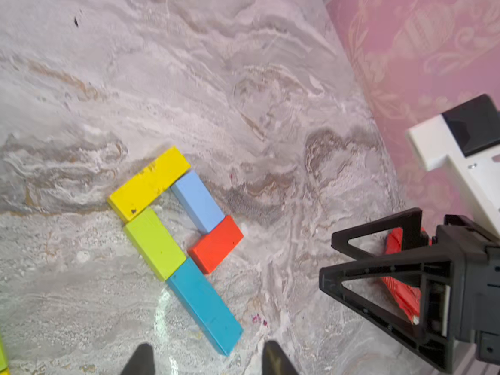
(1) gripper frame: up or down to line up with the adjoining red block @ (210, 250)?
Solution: Move the gripper down.
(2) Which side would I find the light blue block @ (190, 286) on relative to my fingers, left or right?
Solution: For the light blue block @ (190, 286), it's left.
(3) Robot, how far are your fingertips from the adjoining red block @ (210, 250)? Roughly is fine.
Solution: 8 in in a straight line.
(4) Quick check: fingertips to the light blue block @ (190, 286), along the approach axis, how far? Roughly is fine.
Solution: 6 in or so.
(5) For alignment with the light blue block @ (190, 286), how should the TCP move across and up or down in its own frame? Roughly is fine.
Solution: Move the gripper 1 in to the left and 4 in down.
